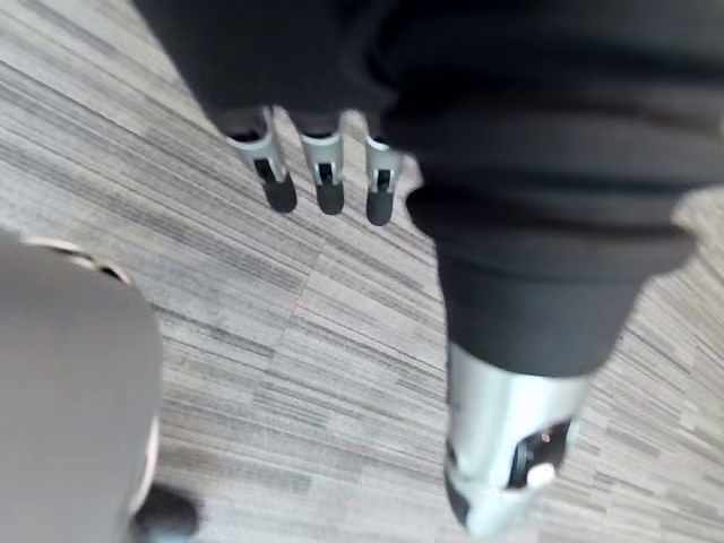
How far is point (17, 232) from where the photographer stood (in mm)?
402

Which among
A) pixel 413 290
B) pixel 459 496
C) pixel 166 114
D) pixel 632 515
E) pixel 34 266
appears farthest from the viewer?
pixel 632 515

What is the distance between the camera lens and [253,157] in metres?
0.14

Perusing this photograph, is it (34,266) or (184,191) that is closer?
(34,266)

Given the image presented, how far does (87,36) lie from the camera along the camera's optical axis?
0.41 metres

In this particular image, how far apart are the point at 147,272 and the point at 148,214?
0.252ft

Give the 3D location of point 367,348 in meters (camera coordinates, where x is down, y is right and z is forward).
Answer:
(0.117, -0.008, 0.596)

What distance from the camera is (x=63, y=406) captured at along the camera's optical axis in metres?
0.15

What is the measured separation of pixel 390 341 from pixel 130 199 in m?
0.44

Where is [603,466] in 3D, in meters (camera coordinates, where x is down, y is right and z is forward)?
(0.469, 0.589, 0.867)

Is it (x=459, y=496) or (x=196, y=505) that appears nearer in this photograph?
(x=459, y=496)

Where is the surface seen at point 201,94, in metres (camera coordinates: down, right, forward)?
(-0.042, -0.038, 0.076)

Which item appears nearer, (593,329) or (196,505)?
(593,329)

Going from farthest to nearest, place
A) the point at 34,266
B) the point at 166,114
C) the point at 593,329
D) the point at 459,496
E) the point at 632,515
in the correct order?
the point at 632,515
the point at 166,114
the point at 34,266
the point at 459,496
the point at 593,329

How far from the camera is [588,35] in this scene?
0.04 m

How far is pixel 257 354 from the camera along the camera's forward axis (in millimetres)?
524

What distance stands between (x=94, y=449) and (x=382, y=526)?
0.61 metres

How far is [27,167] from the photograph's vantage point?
0.40 m

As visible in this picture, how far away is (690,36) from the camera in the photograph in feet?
0.15

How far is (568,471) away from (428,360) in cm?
50.3

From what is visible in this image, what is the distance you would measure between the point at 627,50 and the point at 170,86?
56.1 cm

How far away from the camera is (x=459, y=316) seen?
61mm
